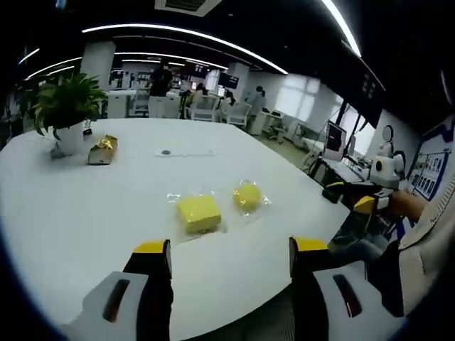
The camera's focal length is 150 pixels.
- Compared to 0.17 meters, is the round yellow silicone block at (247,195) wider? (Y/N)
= N.
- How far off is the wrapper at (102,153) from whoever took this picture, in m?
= 0.370
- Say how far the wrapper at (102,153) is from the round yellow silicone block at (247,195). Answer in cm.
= 50.2
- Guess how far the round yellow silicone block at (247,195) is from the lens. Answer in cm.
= 41.8
